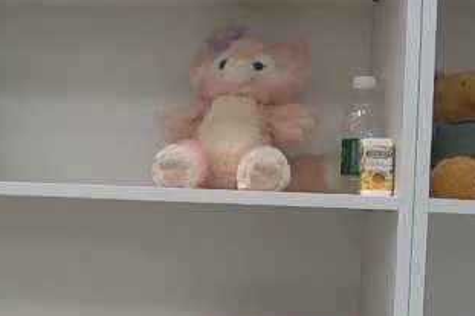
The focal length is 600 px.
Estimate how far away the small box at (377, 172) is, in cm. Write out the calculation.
Actual span ≈ 7.7 cm
Edges: (377, 138), (377, 194)
Span in pixels = 194 − 138 = 56 px
Distance = focal length × actual span ÷ span in pixels = 600 × 7.7 ÷ 56 = 82.5 cm
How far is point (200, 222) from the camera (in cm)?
104.1
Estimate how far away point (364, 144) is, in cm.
82.3
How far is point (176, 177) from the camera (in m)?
0.842
